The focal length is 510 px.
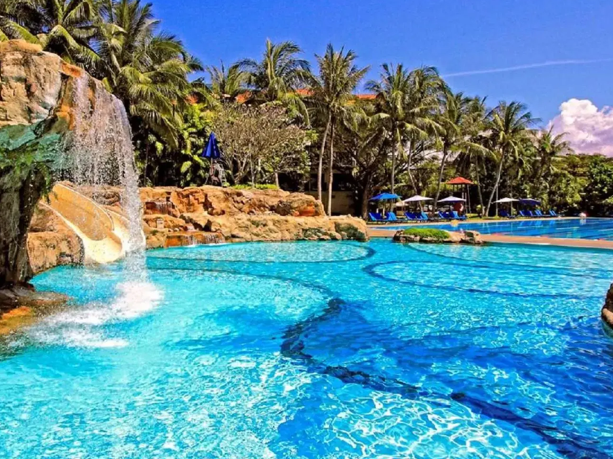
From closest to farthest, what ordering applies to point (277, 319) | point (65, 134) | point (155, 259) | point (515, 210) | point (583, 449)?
point (583, 449)
point (65, 134)
point (277, 319)
point (155, 259)
point (515, 210)

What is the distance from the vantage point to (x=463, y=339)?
838 centimetres

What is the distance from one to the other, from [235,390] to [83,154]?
5.72 metres

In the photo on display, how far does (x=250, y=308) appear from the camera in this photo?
32.7 ft

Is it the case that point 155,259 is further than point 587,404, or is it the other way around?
point 155,259

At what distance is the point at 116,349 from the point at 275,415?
2.93m

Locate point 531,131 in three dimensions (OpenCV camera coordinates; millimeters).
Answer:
(19584, -8764, 46511)

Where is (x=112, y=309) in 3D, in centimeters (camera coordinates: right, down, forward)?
(-358, 146, 925)

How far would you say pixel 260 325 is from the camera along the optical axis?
29.0 ft

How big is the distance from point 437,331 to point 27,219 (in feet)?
25.6

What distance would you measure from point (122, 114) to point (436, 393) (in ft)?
24.1

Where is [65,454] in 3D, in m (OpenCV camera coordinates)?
(-2.08, 1.93, 4.38)

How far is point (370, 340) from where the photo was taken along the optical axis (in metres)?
8.20

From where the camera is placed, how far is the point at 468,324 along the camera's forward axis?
9266mm

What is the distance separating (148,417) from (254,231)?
16719 millimetres

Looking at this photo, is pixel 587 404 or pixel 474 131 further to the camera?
pixel 474 131

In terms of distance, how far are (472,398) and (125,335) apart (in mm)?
4939

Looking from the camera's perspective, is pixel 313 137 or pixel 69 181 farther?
pixel 313 137

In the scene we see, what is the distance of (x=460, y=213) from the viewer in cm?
4614

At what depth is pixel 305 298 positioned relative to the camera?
11.1 m

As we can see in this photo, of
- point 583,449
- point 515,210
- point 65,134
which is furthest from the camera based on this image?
point 515,210

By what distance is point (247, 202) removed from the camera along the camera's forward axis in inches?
944

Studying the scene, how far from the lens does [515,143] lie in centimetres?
4318
